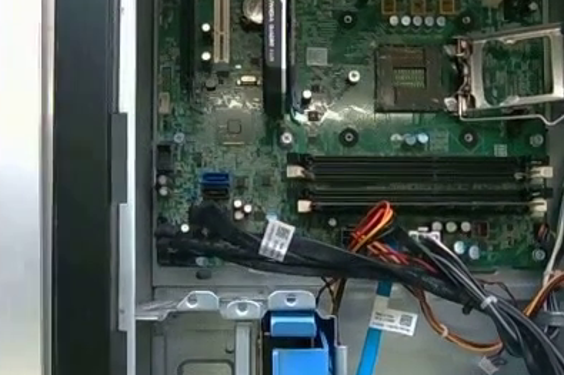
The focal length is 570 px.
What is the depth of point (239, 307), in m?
0.209
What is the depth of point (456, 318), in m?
0.363
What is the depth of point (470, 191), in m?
0.342
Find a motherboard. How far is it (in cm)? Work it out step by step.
Location: (327, 90)
Endpoints: (158, 86), (550, 90)
Size in pixels = √((550 − 158)² + (90 − 86)²) = 392 px
Physical size ≈ 24.2 cm
Distance from the camera = focal length × physical size / size in pixels = 570 × 24.2 / 392 = 35.2 cm
